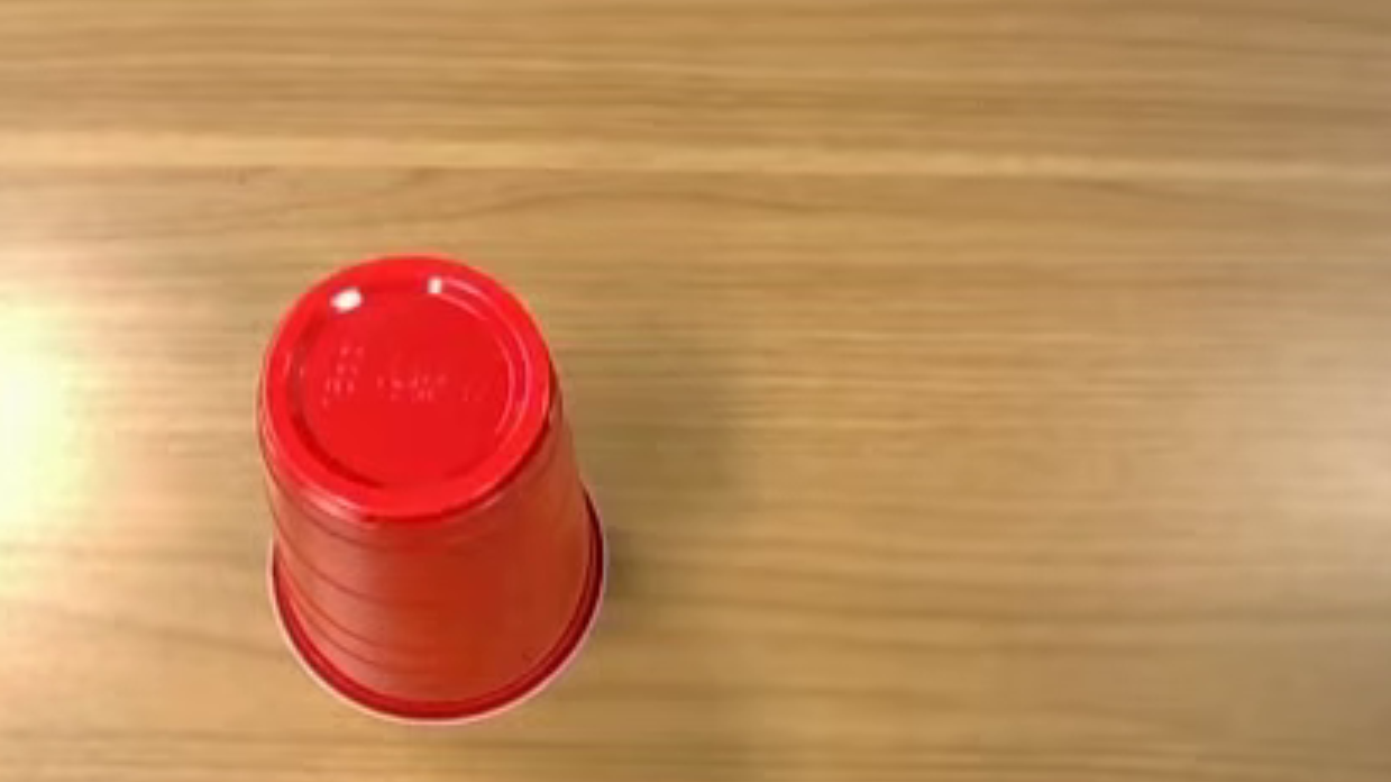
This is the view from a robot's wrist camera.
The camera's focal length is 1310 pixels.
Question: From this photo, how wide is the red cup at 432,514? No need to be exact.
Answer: 3 in

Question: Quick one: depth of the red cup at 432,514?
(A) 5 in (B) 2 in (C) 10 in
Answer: C

